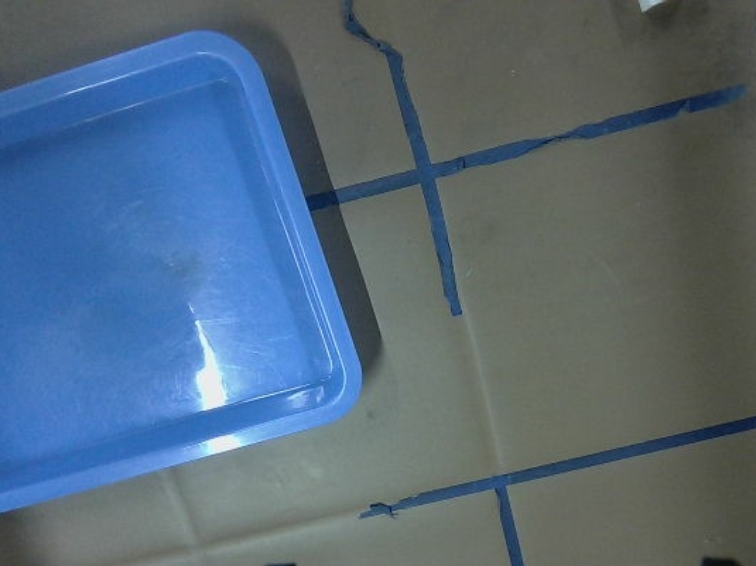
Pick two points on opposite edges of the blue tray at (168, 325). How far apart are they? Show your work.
Actual size ~ 26.4 cm
Opposite edges: (74, 69), (182, 462)
Size in the image = sqrt((182 - 74)**2 + (462 - 69)**2) = 408 px
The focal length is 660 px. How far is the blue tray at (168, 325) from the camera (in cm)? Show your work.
Distance = focal length * actual size / size in the image = 660 * 26.4 / 408 = 42.7 cm
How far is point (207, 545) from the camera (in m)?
0.52
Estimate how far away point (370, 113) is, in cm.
43.5
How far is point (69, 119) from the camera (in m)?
0.43
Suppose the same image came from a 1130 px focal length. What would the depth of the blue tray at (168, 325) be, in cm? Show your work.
Distance = focal length * actual size / size in the image = 1130 * 26.4 / 408 = 73.1 cm
